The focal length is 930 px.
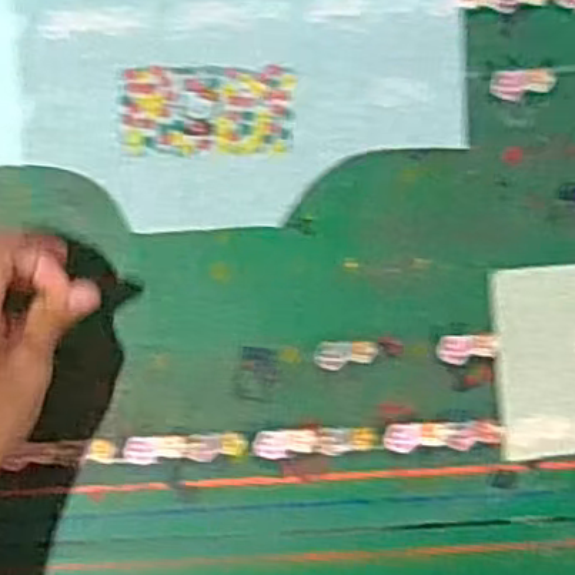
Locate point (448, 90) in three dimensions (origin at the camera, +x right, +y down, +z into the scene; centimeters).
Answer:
(9.2, -11.3, 55.6)

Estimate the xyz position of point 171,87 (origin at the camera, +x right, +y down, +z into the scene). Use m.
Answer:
(-0.068, -0.116, 0.548)

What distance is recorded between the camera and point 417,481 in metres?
0.55

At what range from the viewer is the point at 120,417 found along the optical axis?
21.22 inches

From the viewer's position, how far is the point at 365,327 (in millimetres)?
551

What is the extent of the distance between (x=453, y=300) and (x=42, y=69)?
0.28 meters

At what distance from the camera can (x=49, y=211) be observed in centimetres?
54.1

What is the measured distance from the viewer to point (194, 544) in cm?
54.5

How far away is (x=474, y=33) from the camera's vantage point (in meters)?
0.56

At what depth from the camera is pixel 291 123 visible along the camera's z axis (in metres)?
0.55

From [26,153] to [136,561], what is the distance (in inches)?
9.92

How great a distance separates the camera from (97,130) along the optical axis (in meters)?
0.55

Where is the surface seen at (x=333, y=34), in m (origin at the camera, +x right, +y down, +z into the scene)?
(0.026, -0.146, 0.554)

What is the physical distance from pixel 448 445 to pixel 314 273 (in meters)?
0.13

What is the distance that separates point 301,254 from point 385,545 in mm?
181

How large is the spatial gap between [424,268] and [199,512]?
19.7 cm

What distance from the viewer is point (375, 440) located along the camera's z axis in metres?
0.55

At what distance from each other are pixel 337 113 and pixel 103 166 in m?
0.14
